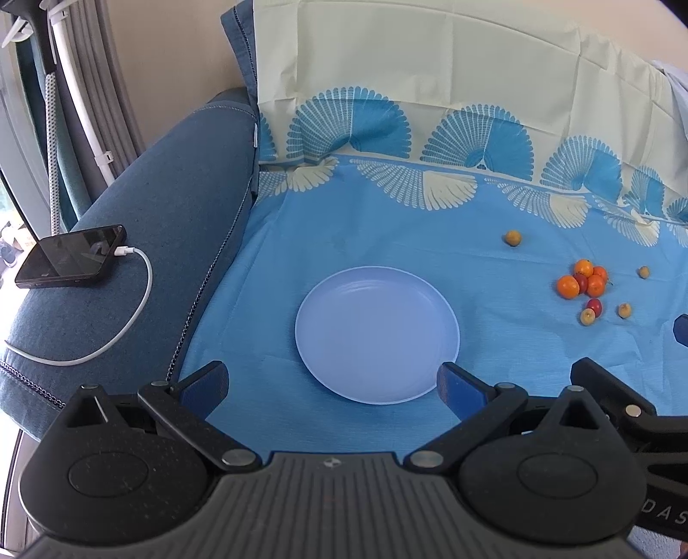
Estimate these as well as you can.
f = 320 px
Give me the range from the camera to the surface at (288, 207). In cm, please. Around 54.6 cm.
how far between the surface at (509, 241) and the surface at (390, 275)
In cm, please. Around 23.6 cm.
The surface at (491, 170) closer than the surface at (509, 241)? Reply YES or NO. NO.
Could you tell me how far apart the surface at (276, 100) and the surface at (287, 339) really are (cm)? Around 45.7 cm.
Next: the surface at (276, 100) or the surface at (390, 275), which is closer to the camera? The surface at (390, 275).
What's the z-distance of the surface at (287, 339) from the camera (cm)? Around 37.4 cm.
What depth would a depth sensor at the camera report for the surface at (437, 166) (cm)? Around 61.4 cm.
